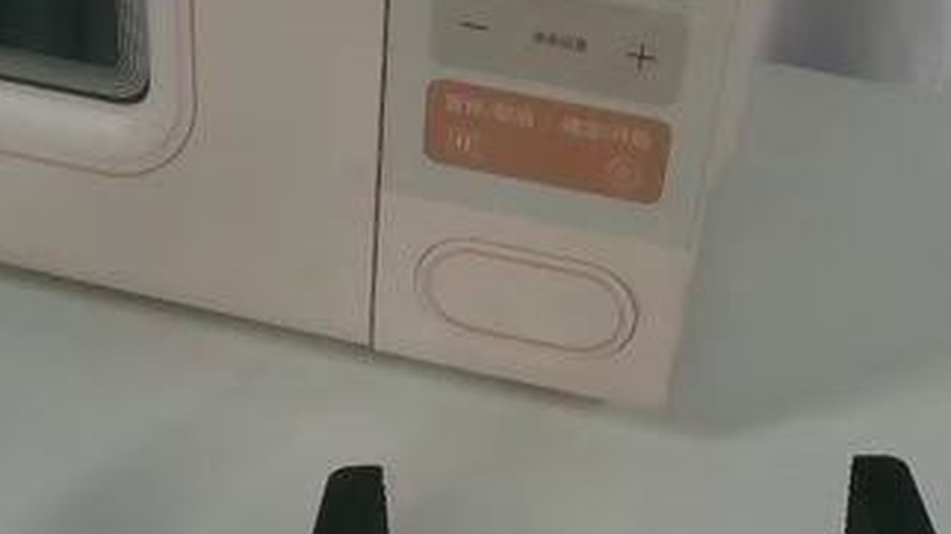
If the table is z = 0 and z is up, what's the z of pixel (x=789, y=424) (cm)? 0.0 centimetres
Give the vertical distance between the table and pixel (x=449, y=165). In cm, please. 7.8 centimetres
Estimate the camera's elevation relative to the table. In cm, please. 23.2 centimetres
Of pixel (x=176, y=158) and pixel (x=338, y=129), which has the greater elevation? pixel (x=338, y=129)
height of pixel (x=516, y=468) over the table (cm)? 0.0 centimetres
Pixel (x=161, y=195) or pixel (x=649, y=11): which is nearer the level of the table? pixel (x=161, y=195)
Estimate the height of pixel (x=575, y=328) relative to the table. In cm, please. 3.7 centimetres
